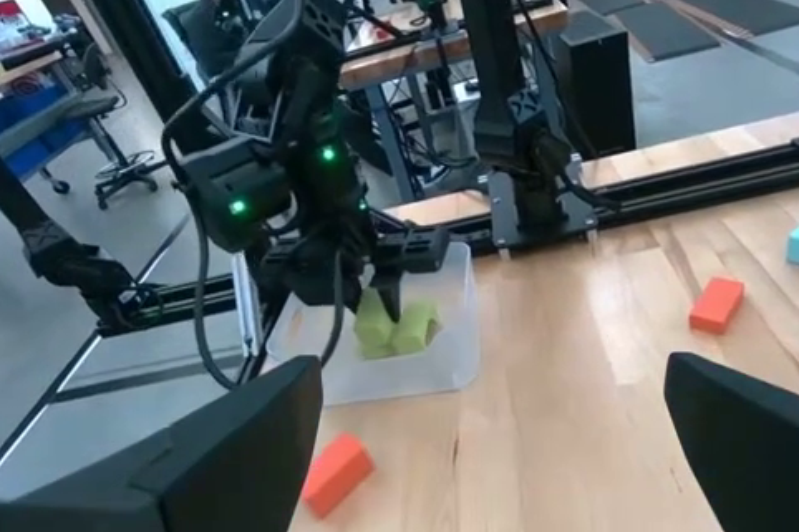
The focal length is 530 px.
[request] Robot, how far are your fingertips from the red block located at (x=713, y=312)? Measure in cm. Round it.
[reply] 43
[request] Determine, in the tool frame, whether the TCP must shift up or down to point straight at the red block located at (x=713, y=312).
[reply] down
